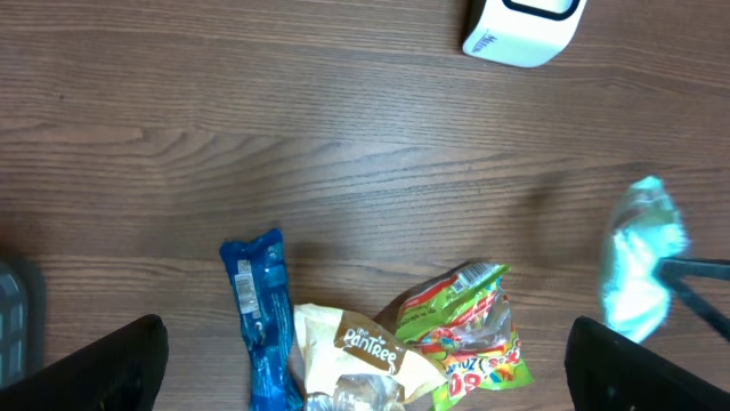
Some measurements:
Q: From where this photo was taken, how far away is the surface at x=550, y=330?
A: 16.4 in
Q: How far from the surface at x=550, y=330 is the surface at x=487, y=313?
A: 4.0 in
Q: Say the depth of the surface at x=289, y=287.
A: 14.8 in
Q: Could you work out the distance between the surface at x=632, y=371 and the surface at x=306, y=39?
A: 14.6 in
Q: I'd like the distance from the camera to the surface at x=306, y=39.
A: 14.3 in
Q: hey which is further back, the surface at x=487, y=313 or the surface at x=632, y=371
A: the surface at x=487, y=313
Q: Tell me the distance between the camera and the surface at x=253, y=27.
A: 14.0 in
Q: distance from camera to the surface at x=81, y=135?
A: 13.5 in
